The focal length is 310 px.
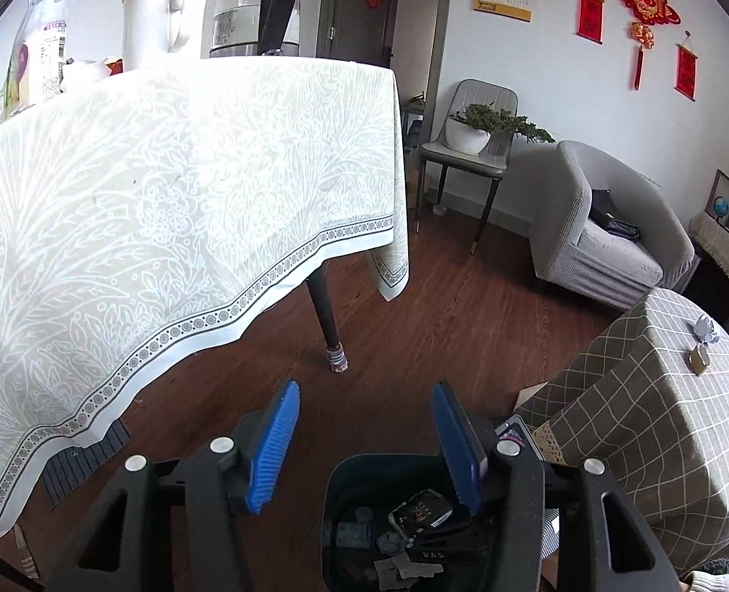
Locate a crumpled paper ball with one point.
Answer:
[706,328]

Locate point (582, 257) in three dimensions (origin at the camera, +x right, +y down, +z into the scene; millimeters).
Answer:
(836, -156, 977)

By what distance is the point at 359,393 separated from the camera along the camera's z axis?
2.585ft

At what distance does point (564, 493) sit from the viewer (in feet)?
0.197

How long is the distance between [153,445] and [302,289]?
721 millimetres

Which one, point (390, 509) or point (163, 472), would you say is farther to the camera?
point (390, 509)

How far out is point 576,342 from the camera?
99.6cm

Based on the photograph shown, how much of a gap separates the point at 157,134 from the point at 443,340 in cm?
92.5

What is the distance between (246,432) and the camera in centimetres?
8.9

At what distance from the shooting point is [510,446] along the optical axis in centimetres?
7.5

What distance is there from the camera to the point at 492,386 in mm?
828

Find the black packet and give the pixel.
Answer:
(420, 516)

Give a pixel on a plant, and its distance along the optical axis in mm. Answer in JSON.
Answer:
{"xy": [468, 133], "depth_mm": 1233}

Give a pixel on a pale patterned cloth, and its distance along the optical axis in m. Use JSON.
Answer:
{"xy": [164, 173], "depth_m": 0.193}

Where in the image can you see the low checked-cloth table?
[671,427]

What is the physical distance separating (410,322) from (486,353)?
0.884 ft

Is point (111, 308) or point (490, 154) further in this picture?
point (490, 154)

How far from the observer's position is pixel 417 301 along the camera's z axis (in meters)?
1.099

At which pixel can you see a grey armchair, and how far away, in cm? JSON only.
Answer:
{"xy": [609, 235], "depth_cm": 97.1}

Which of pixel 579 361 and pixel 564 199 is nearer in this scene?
pixel 579 361

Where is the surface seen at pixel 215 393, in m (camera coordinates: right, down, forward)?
(-0.395, 0.257, 0.730)

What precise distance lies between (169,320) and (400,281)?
0.442m

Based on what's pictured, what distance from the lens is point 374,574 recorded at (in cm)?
41.1
